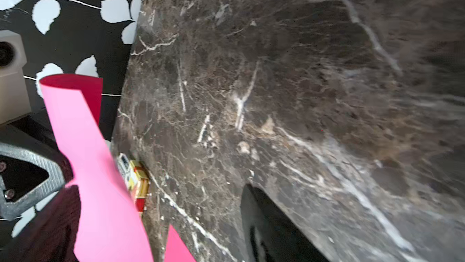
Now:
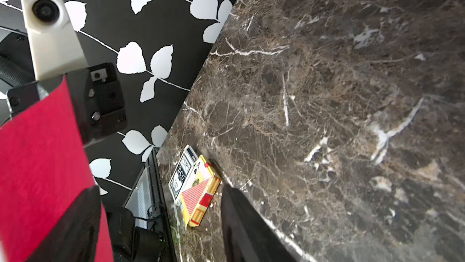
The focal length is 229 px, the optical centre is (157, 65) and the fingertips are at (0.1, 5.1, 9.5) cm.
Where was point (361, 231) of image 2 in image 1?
[236, 197]
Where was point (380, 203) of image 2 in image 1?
[244, 166]
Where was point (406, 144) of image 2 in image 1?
[253, 106]
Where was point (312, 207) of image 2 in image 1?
[206, 186]
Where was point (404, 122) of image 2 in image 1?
[250, 86]
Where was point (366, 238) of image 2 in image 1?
[239, 202]
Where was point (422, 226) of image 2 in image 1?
[269, 178]
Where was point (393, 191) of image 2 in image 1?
[250, 152]
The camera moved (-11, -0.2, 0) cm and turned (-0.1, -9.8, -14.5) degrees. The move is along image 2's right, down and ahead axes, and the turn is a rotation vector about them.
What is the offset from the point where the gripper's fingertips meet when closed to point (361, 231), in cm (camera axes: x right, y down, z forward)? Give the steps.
In image 1: (236, 197)
Lens distortion: small
Without the rotation = (236, 197) rotated by (0.1, 9.8, 14.5) degrees = (243, 227)
Parallax in x = 243 - 361 = -118 px
Pixels from centre = 243 - 157 = 86 px
Depth = (focal length × move right - pixels from centre × move ahead) / parallax = (229 × (-11) - 86 × 0) / (-118) = (-2519 - 0) / (-118) = -2519 / (-118) = 21.3 cm
Right of the camera ≈ 19.1 cm
Down from the camera ≈ 14.4 cm
From the fingertips = (right, down, depth) - fingertips = (19.1, 14.4, 21.3) - (0.1, 5.1, 9.5) = (19.0, 9.3, 11.8) cm
Would closing now pinch that exact spot? no
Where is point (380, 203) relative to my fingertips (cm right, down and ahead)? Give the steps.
In image 1: (244, 166)
Lens distortion: small
Without the rotation = (244, 166) rotated by (0.1, 9.8, 14.5) degrees = (260, 198)
Parallax in x = 260 - 380 = -120 px
Pixels from centre = 260 - 157 = 103 px
Depth = (focal length × move right - pixels from centre × move ahead) / parallax = (229 × (-11) - 103 × 0) / (-120) = (-2519 - 0) / (-120) = -2519 / (-120) = 21.0 cm
Right of the camera ≈ 20.7 cm
Down from the camera ≈ 11.8 cm
From the fingertips = (right, down, depth) - fingertips = (20.7, 11.8, 21.0) - (0.1, 5.1, 9.5) = (20.6, 6.7, 11.5) cm
Would closing now pinch that exact spot? no
